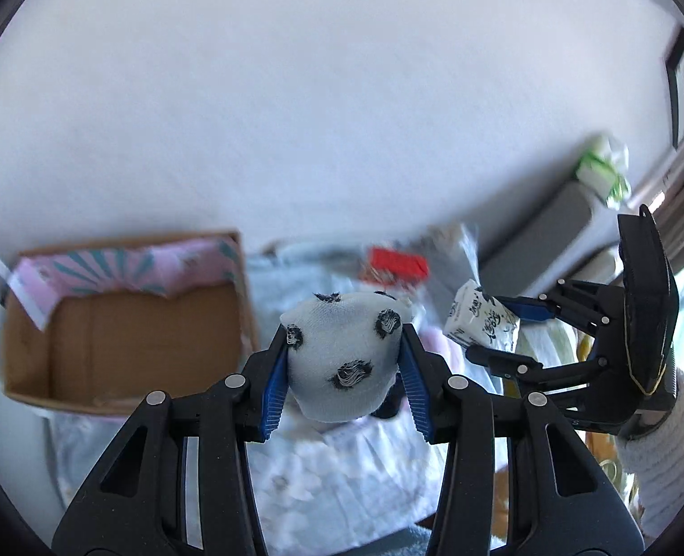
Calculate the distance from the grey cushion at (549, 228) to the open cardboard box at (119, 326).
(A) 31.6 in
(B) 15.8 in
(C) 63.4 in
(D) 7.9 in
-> A
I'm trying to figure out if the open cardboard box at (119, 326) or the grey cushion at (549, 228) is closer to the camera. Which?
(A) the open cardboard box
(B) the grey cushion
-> A
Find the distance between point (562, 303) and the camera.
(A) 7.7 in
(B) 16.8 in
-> A
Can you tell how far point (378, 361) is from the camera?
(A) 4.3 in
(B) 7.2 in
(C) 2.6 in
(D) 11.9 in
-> A
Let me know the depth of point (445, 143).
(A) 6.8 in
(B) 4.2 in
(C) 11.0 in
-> C
